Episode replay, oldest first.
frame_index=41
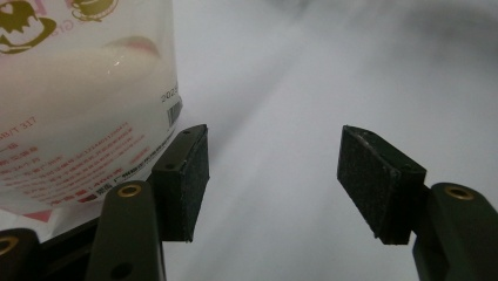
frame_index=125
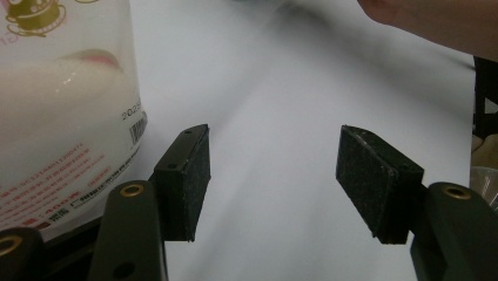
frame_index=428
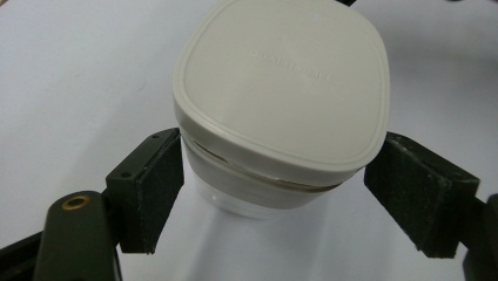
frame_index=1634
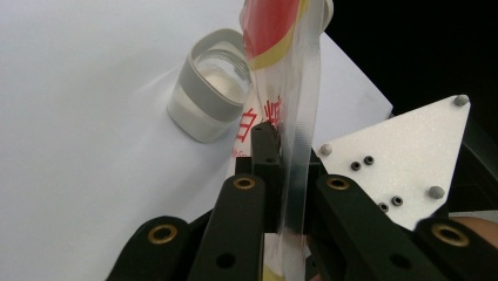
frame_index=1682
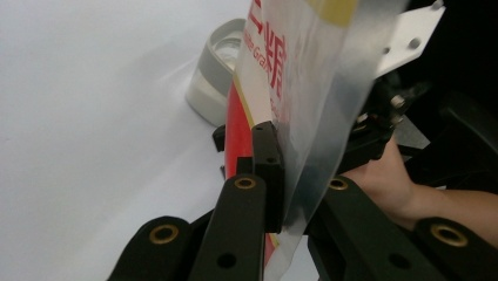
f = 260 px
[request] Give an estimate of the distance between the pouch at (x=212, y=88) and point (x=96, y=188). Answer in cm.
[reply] 15.0 cm.
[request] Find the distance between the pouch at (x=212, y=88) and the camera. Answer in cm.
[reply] 26.4 cm.
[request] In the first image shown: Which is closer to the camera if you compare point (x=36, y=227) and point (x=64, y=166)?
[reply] Point (x=64, y=166).
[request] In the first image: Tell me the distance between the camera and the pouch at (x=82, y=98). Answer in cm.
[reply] 9.8 cm.
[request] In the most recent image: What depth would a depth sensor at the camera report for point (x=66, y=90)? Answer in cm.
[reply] 26.6 cm.
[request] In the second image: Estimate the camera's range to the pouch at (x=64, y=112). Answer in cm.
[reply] 9.8 cm.
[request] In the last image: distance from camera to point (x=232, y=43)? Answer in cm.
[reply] 28.8 cm.
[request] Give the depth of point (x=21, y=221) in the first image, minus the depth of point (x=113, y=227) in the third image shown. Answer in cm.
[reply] 8.0 cm.
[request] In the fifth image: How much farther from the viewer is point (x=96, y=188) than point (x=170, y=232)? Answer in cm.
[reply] 18.2 cm.
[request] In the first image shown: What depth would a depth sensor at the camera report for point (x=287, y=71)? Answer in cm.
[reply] 23.7 cm.
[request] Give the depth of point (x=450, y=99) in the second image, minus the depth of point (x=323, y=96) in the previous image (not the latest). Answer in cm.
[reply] -13.1 cm.
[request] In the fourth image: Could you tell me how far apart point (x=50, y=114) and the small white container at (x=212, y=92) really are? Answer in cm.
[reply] 16.3 cm.
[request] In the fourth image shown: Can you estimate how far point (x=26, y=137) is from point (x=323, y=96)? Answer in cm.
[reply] 38.7 cm.
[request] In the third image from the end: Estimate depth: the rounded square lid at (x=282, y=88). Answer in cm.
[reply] 10.0 cm.
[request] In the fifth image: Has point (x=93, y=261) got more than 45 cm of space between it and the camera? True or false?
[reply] False.
